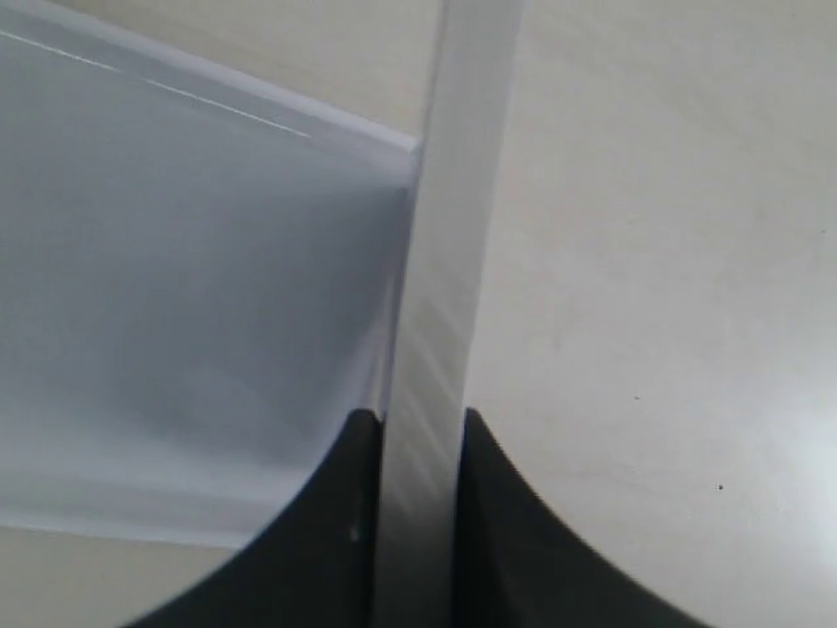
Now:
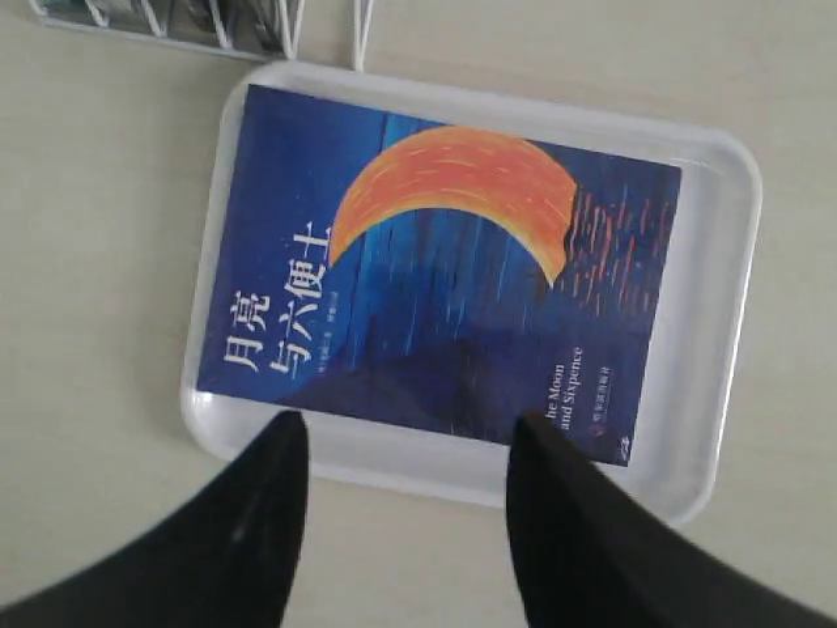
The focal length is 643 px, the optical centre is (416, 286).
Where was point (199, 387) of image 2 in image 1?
out of view
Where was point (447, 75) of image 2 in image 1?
[130, 23]
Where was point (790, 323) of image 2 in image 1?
[475, 341]
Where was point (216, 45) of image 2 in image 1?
out of view
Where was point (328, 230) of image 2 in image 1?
out of view
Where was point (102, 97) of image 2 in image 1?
out of view
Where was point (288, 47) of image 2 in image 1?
out of view
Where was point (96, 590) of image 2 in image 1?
on the gripper
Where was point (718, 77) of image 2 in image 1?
[428, 91]
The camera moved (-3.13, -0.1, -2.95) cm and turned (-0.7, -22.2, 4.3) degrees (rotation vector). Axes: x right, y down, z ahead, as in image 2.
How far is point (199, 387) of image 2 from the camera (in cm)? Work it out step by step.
Match in image 1: out of view, so can't triangulate
Estimated depth ~ 31.5 cm
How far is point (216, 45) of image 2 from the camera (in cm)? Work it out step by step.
Match in image 1: out of view, so can't triangulate
Estimated depth ~ 32.0 cm
